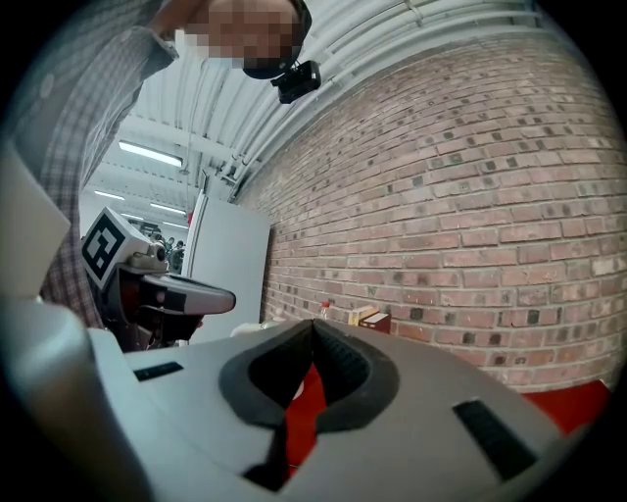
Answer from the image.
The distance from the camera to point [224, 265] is 866 mm.
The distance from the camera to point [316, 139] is 1005 mm.
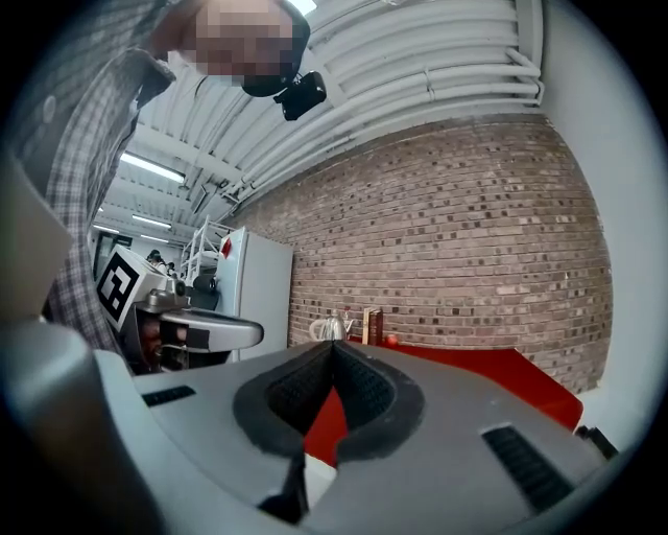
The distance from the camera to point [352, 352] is 86 mm.
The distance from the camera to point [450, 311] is 794 mm.
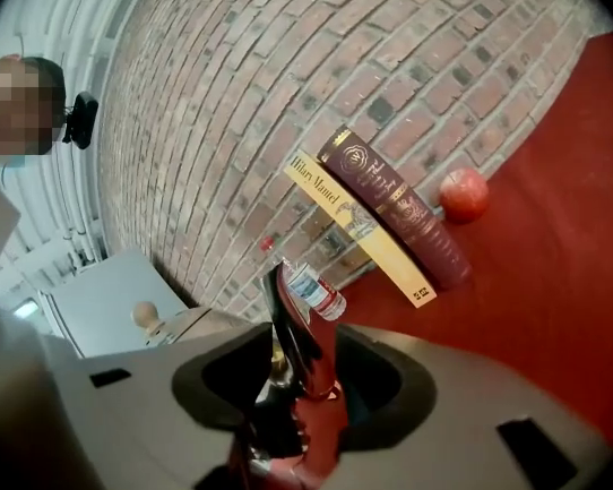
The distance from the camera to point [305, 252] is 416 mm.
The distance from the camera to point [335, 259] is 397 mm.
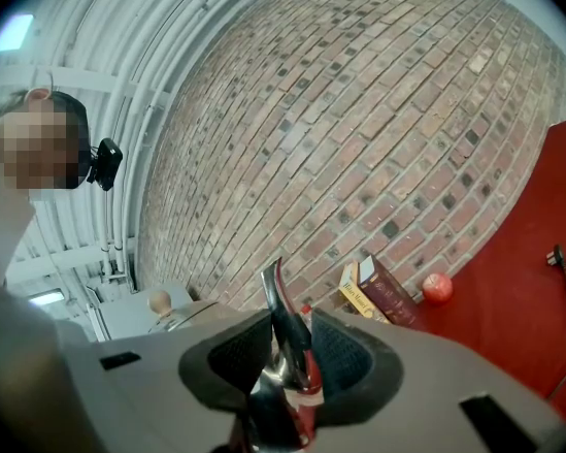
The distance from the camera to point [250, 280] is 634 mm.
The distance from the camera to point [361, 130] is 376 mm.
